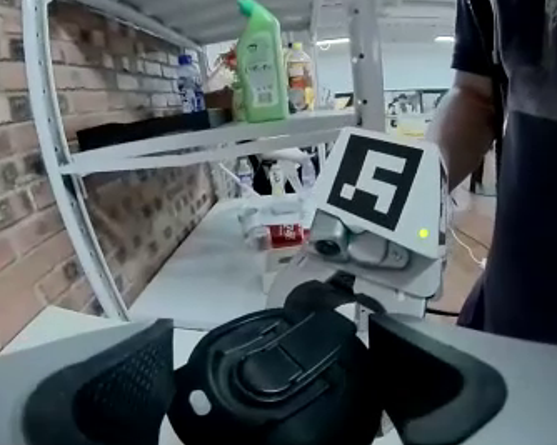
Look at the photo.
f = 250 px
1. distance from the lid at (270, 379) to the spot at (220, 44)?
~147.6 cm
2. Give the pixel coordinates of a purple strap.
I can't answer that: there isn't a purple strap in the photo.
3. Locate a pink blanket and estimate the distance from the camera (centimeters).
I can't answer that: there isn't a pink blanket in the photo.
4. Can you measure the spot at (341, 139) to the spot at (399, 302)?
~11.6 cm
